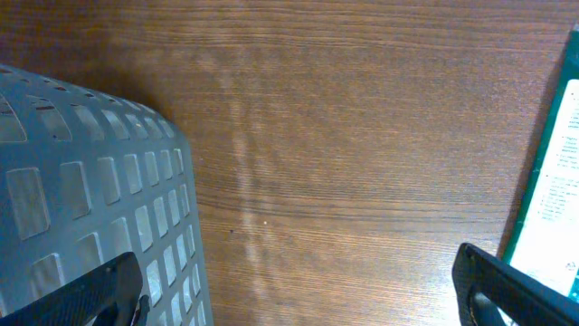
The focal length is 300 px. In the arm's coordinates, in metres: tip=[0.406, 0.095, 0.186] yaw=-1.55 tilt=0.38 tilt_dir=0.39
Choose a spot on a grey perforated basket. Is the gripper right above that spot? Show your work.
Grey perforated basket: pixel (97, 186)
Where the gripper would land: (317, 177)
Offset right in the picture: about -0.107 m
Offset up in the picture: about 0.015 m, after correcting for the viewing angle (in raw pixels, the point is below the landing spot)
Picture right, in the arm's axes = (cos(yaw), sin(yaw)) = (cos(-1.55), sin(-1.55)) = (0.021, -1.000)
Picture up, in the arm's axes = (-sin(yaw), cos(yaw)) = (1.000, 0.021)
Move = offset right * picture right + offset up * picture up = -0.107 * (0.021, -1.000) + 0.015 * (1.000, 0.021) = (0.013, 0.107) m
New position = tip + move = (0.406, 0.095) + (0.013, 0.107) = (0.419, 0.202) m
Distance to move = sqrt(0.013^2 + 0.107^2) = 0.108 m
Lined up (within 0.02 m)? 0.108 >= 0.02, so no
